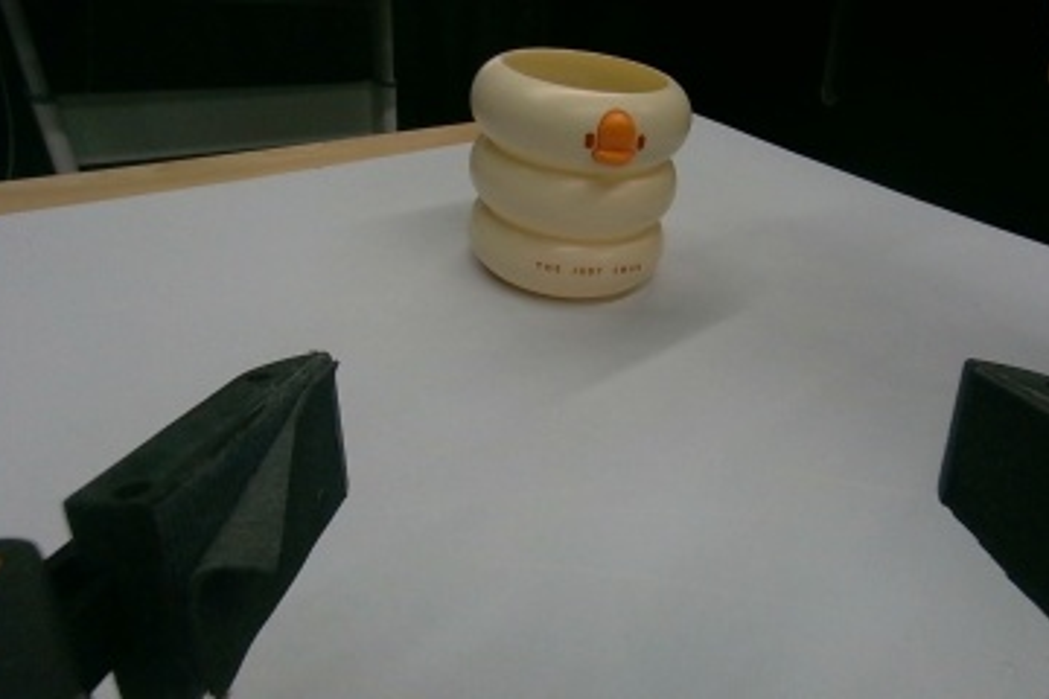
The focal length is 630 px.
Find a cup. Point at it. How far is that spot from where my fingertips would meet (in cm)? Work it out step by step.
Where the fingertips would meet: pixel (634, 386), depth ≈ 11.2 cm
Cup: pixel (584, 115), depth ≈ 25.5 cm
Ahead = object depth − fingertip depth = 25.5 − 11.2 = 14.3 cm
Right of the fingertips ≈ -0.7 cm
Down from the fingertips ≈ -10.1 cm
Straight-line distance = √(ahead² + right² + down²) = √(14.3² + (-0.7)² + (-10.1)²) = 17.5 cm
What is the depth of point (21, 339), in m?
0.24
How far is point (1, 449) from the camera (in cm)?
19.7
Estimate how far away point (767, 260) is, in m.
0.38
